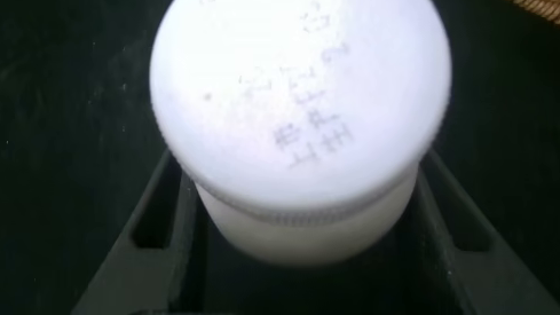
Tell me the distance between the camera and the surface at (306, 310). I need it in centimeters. About 18.0 centimeters
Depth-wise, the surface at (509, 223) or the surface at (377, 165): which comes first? The surface at (377, 165)
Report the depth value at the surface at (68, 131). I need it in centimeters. About 21.4 centimeters
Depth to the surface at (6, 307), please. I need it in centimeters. About 19.7 centimeters
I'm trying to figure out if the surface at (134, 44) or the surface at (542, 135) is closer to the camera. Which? The surface at (542, 135)
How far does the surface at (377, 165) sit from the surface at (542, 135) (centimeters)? About 16.2 centimeters
